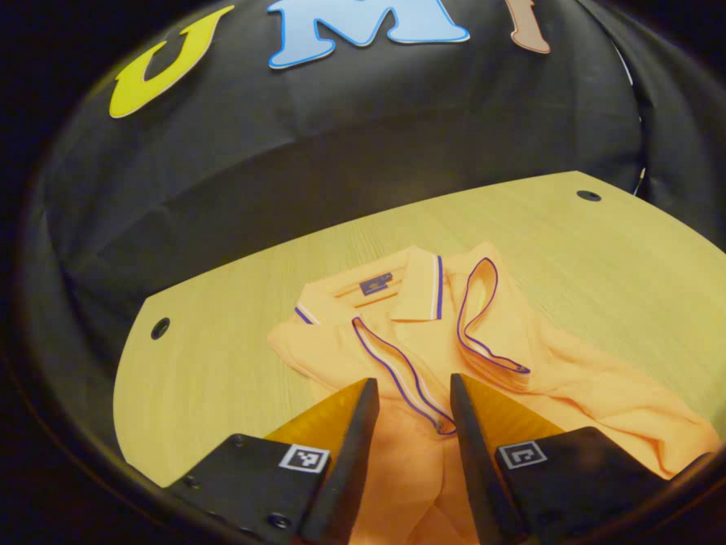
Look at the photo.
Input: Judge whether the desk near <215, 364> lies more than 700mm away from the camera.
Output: No.
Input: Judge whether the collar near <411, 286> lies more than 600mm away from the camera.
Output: No.
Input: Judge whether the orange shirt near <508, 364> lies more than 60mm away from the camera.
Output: Yes.
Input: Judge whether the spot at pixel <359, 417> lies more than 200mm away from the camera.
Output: No.
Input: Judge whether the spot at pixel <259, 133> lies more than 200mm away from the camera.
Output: Yes.
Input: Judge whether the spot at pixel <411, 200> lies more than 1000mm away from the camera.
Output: No.
